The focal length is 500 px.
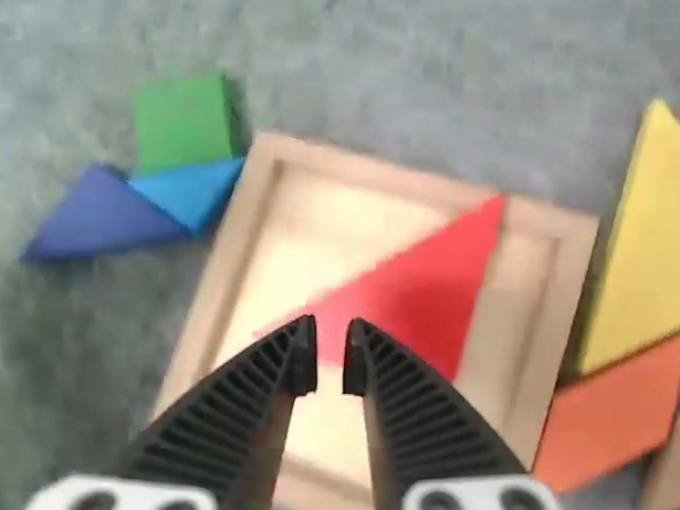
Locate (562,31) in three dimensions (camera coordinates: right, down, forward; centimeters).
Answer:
(8.0, -8.0, 17.7)

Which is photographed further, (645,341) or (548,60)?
(548,60)

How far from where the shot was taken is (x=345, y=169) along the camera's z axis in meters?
0.17

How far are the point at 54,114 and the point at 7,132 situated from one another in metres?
0.02

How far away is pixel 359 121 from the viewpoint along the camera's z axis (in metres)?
0.18

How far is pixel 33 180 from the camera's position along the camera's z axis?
7.93 inches

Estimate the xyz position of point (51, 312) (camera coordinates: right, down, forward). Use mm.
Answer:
(-109, 22, 192)

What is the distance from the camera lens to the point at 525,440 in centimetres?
15.2

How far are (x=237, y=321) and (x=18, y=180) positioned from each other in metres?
0.11

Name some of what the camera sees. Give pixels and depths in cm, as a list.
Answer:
- red triangle (412, 291): 16.5 cm
- yellow triangle (640, 263): 15.4 cm

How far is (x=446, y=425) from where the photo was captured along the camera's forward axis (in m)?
0.09

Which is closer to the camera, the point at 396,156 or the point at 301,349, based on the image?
the point at 301,349

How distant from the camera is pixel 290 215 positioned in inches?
7.11

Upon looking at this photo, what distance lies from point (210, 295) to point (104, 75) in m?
0.10

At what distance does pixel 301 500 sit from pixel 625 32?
19.3 cm

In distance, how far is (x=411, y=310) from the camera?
164mm

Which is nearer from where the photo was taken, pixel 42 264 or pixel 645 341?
pixel 645 341

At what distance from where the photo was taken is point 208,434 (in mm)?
87
